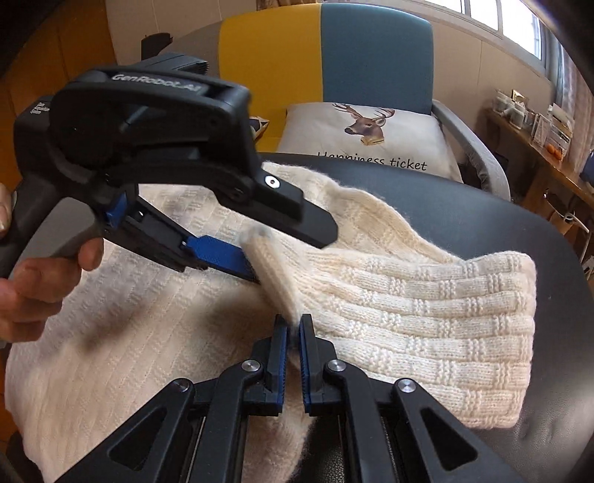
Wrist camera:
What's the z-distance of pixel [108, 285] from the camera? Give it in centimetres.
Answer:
It's 16.7cm away.
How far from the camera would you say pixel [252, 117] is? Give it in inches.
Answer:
Around 27.5in.
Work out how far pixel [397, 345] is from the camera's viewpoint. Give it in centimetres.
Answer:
About 10.9cm from the camera.
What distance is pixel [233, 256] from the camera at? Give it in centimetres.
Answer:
It's 13.5cm away.
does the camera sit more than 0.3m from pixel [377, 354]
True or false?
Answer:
false
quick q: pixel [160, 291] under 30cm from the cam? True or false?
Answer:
true
